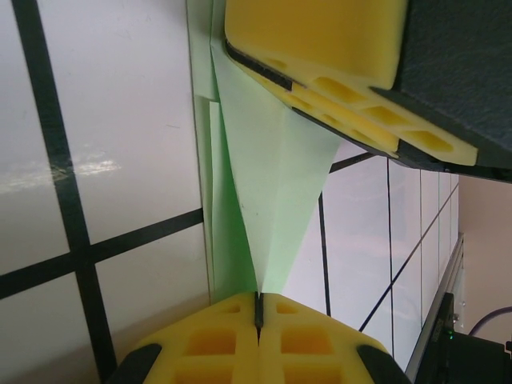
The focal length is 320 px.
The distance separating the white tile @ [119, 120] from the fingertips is 6.4cm.
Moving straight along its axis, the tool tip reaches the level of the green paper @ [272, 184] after 3.0cm.
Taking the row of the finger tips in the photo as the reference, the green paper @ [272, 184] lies above it.
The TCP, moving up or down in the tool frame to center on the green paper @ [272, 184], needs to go 2.7cm up.
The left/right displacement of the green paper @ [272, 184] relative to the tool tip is 0.5cm to the right.
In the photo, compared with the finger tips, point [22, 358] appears lower.
